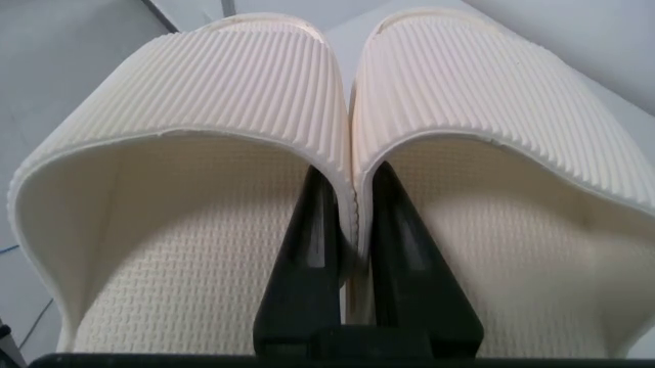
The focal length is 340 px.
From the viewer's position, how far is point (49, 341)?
0.985 meters

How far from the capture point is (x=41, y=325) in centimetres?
102.2

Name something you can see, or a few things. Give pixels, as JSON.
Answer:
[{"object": "white slippers", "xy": [235, 133]}]

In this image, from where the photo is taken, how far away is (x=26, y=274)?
107.7 centimetres
